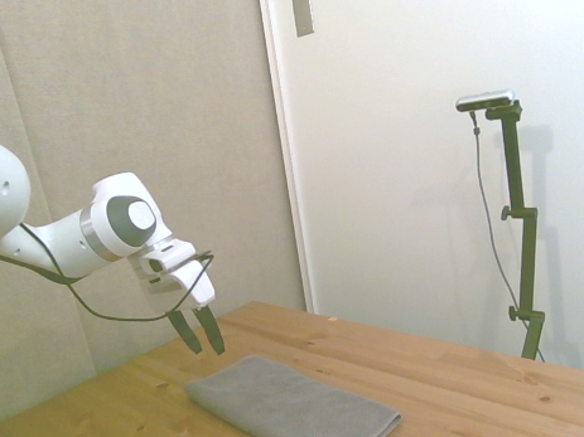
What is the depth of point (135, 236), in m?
0.746
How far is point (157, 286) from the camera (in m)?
0.894
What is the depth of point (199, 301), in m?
0.809
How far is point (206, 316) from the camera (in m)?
0.855
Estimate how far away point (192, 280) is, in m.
0.807
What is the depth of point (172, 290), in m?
0.854
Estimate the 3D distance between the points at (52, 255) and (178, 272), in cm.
18.1
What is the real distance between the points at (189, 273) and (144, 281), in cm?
15.4
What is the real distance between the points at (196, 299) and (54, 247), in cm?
21.9
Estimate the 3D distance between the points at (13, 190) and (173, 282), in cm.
33.2
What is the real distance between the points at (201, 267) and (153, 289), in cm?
14.6
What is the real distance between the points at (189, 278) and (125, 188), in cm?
17.8
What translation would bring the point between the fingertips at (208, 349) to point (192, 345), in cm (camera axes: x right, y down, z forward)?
-3.6, -0.3, 2.2
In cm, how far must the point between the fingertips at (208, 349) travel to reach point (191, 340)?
4.6
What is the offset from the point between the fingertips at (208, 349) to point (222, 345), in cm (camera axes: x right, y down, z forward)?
3.2, -1.4, -3.4
